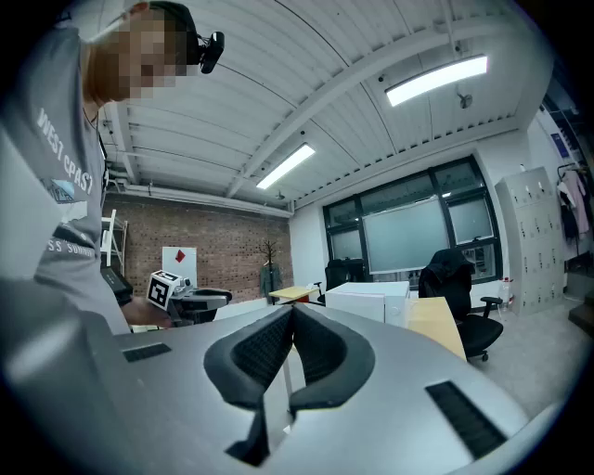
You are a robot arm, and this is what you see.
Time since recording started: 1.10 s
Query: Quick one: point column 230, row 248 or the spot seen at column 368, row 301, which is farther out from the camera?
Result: Point column 230, row 248
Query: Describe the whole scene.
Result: This is a wide-angle view of an indoor workspace with a brick wall, a white ceiling and long ceiling lights. A person in a grey T-shirt and headgear stands on the left, holding a device with a black-and-white marker cube on it. There are also tables, black office chairs, a large window and pale lockers on the right.
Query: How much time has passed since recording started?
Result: 1.10 s have passed since recording started.
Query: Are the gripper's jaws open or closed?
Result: The gripper's jaws look closed or nearly closed, with their tips meeting.
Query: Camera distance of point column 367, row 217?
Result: 9.9 ft
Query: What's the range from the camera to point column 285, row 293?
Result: 6.9 ft
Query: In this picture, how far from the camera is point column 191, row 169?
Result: 6.9 ft
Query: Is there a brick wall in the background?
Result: Yes, there is a brick wall at the back of the room.
